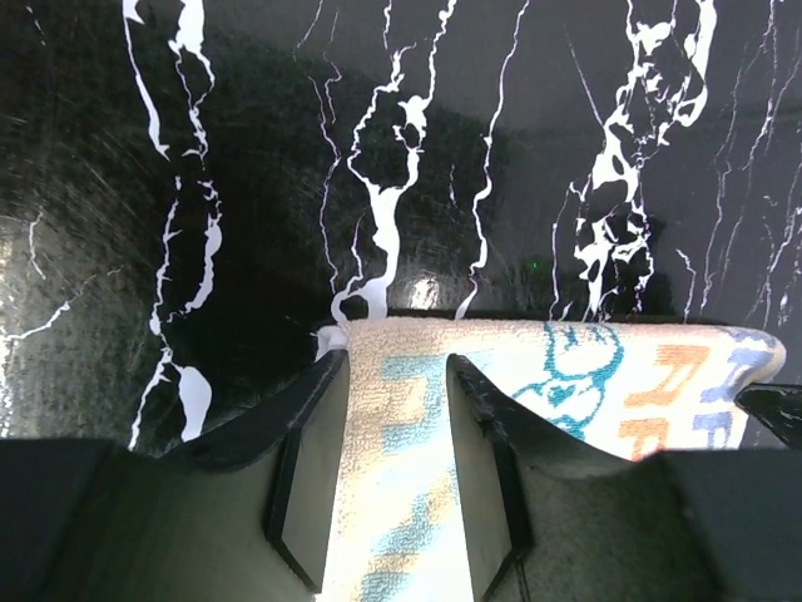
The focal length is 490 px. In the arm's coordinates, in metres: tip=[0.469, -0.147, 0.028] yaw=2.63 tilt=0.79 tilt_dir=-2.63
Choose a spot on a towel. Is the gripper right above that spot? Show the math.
Towel: pixel (635, 389)
Where the gripper would land: (386, 362)
Offset right in the picture ≈ 0.124 m
Offset up in the picture ≈ -0.030 m
Picture right, in the arm's axes = (cos(yaw), sin(yaw)) = (cos(2.63), sin(2.63)) = (-0.872, 0.490)
Picture up, in the arm's axes = (-sin(yaw), cos(yaw)) = (-0.490, -0.872)
Move = offset right × picture right + offset up × picture up = 0.124 × (-0.872, 0.490) + (-0.030) × (-0.490, -0.872) = (-0.093, 0.087) m
New position = tip + move = (0.469, -0.147) + (-0.093, 0.087) = (0.376, -0.060) m
Distance to move = √((-0.093)² + 0.087²) = 0.127 m
Lined up (within 0.02 m)? 0.127 ≥ 0.02, so no
